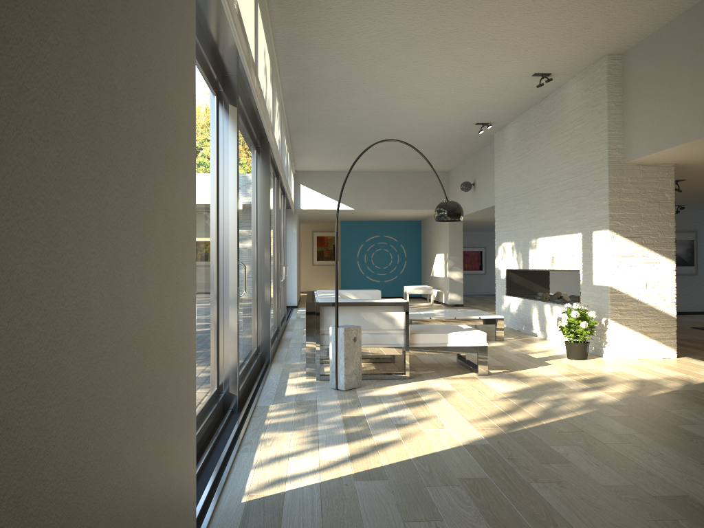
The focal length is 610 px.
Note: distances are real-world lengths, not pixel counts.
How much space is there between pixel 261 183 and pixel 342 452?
3370 mm

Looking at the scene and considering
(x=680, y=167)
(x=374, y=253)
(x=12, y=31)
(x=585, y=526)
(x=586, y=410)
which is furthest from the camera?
(x=374, y=253)

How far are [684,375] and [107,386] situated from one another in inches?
206

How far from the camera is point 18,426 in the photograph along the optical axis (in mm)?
816

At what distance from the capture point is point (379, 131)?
9.60 meters

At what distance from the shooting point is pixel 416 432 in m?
3.46

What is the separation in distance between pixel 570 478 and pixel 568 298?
17.9 ft

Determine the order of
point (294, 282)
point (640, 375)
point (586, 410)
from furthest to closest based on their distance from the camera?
point (294, 282) > point (640, 375) > point (586, 410)

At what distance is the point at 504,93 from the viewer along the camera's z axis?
7478 mm

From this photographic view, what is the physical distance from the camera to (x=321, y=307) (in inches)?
201

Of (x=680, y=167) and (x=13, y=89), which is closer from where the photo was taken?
(x=13, y=89)

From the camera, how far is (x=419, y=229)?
17.2 metres

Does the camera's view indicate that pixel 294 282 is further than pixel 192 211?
Yes

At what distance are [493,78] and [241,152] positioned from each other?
351 centimetres

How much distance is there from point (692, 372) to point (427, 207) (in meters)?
8.82

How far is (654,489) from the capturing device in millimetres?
2558

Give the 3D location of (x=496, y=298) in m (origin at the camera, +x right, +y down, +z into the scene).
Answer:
(2.30, 0.67, 9.71)

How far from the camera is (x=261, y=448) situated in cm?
316

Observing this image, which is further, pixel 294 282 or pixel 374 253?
pixel 374 253

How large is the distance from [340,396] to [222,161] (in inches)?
72.9

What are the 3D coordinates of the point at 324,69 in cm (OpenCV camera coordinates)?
(-30, -200, 655)

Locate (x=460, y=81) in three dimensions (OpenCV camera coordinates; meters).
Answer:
(1.24, -2.00, 6.99)

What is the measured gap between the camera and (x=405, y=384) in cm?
483
